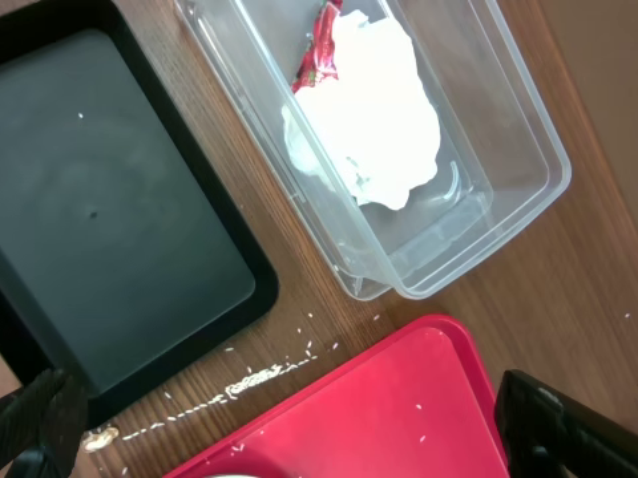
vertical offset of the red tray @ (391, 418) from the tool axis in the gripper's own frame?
down: 10 inches

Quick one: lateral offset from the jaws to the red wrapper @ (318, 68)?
right: 1 inch

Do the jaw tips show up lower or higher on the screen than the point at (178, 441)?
higher

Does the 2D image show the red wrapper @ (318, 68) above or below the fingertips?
above

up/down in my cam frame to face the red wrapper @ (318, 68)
up

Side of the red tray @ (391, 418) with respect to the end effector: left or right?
right

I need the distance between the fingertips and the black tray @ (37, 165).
12 inches

